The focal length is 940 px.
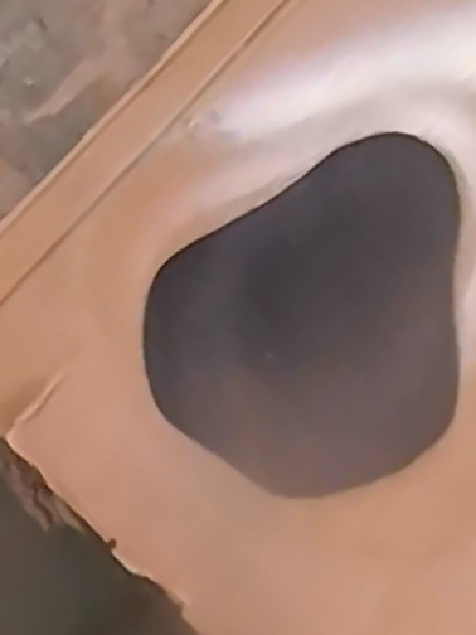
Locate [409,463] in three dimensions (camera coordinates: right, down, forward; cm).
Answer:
(11.9, 9.9, 67.5)

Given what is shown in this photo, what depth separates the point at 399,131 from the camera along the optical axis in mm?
734

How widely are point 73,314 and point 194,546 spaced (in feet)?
0.62

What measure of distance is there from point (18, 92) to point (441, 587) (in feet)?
1.60

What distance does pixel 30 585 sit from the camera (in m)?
1.44

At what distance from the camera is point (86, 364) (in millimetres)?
703

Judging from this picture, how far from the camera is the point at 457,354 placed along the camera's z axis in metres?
0.69

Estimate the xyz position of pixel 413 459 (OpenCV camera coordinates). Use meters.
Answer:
(0.121, 0.097, 0.676)

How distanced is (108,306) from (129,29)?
0.765 feet

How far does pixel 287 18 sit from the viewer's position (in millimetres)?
754

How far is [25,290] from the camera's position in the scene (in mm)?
710

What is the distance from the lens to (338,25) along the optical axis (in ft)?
2.47

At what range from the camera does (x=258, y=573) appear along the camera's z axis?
2.194ft

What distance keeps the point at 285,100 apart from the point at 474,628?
402mm

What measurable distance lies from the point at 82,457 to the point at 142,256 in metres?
0.16

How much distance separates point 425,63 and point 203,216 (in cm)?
21.6

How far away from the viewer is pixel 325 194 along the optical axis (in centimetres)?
72.7

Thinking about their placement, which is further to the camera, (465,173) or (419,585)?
(465,173)

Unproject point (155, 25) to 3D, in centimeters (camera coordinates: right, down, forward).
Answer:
(-6.8, -24.1, 75.6)
